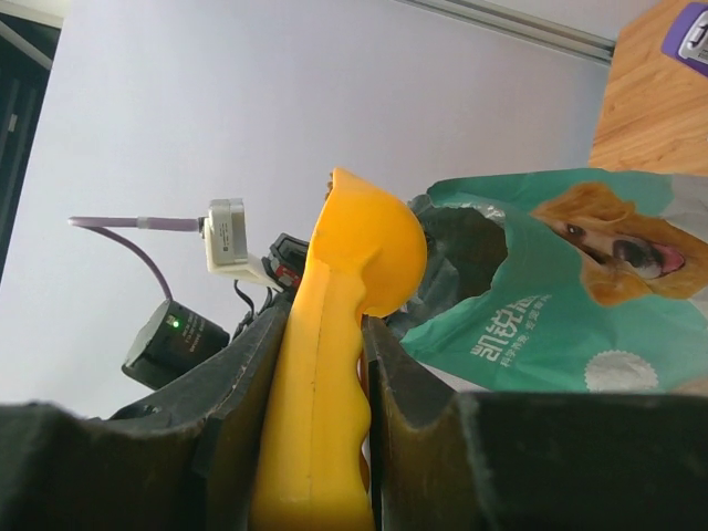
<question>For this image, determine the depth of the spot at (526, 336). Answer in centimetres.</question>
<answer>about 31.1 cm</answer>
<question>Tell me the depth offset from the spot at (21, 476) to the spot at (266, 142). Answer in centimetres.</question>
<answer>about 79.2 cm</answer>
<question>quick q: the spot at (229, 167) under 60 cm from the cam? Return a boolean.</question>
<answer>false</answer>
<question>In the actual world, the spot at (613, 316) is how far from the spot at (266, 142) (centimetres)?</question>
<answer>about 66.3 cm</answer>
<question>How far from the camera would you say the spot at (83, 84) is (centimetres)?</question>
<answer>about 78.6 cm</answer>
